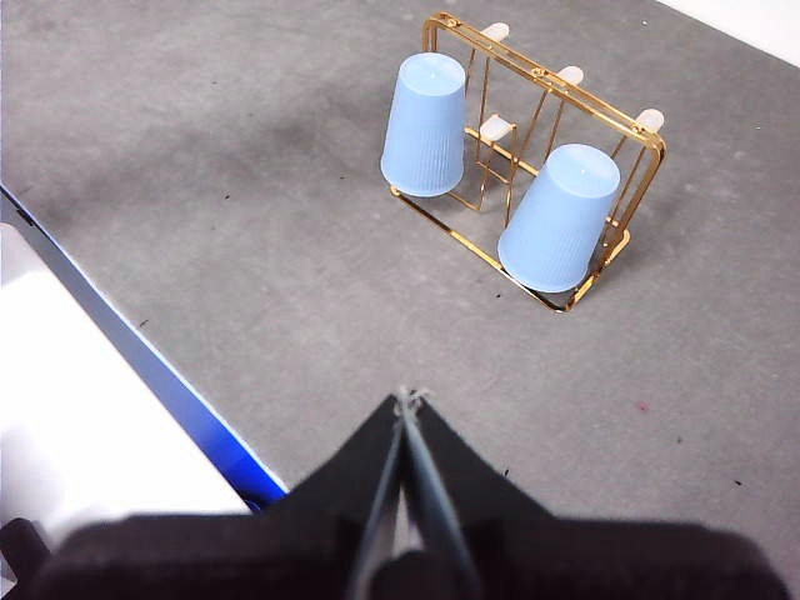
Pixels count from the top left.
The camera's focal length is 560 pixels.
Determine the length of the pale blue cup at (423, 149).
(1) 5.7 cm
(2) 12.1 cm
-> 2
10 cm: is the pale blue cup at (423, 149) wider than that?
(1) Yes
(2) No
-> 2
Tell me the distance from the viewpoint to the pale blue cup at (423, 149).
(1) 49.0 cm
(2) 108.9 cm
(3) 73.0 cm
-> 1
